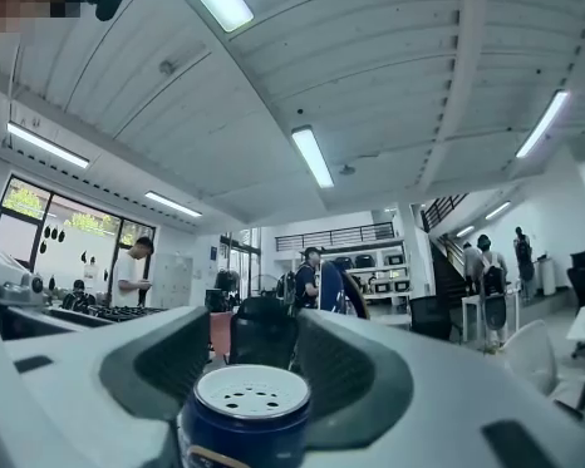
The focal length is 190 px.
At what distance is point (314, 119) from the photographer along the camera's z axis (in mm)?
1811

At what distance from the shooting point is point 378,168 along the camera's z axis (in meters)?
2.746

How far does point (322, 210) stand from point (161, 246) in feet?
12.047

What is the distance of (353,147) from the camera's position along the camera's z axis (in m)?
2.267

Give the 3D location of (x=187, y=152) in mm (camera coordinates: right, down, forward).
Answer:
(-1298, -1031, 2014)

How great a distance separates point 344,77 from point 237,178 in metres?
1.980

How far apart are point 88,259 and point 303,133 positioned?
167.57 inches

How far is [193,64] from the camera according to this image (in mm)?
1018

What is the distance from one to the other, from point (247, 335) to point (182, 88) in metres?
2.083

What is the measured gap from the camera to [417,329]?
6.225 feet

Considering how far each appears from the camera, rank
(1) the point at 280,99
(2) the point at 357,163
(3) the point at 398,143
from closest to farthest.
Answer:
(1) the point at 280,99
(3) the point at 398,143
(2) the point at 357,163

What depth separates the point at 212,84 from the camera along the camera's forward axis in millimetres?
1236

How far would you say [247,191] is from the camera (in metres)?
3.128

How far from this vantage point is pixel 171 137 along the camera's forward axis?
172.2 centimetres

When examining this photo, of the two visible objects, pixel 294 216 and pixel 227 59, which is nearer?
pixel 227 59

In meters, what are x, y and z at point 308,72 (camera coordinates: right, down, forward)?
(0.189, -1.336, 1.285)

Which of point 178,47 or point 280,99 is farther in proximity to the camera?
point 280,99

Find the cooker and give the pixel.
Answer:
(245, 432)
